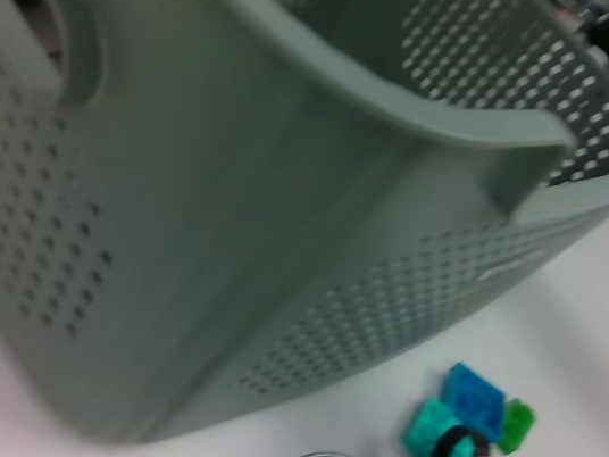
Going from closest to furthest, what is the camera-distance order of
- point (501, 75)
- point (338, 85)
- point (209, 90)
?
point (338, 85) < point (209, 90) < point (501, 75)

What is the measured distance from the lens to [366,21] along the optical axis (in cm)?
50.4

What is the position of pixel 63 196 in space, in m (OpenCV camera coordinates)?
(-0.068, -0.009, 0.195)

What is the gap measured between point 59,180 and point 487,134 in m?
0.12

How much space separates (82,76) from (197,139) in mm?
34

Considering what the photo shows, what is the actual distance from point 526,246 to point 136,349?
15.5 centimetres

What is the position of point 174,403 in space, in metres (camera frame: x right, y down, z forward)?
(-0.043, 0.057, 0.226)

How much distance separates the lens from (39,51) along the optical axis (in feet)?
0.60

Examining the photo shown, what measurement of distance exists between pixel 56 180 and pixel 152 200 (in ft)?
0.14

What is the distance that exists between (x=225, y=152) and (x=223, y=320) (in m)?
0.06

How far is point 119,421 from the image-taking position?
0.769 ft

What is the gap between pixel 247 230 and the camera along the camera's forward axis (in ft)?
0.53

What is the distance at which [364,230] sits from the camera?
167mm

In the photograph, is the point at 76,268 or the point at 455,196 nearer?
the point at 455,196

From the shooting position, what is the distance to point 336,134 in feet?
0.44

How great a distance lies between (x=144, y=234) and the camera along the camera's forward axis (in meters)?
0.18

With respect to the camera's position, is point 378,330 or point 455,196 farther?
point 378,330

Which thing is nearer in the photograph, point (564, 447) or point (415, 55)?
point (564, 447)

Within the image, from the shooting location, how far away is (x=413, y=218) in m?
0.18

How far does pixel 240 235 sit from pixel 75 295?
74 millimetres

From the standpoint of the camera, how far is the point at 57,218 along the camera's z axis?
0.659 ft

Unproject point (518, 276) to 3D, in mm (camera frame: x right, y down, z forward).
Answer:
(107, 24, 353)

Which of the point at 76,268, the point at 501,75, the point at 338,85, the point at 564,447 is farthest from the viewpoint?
the point at 501,75
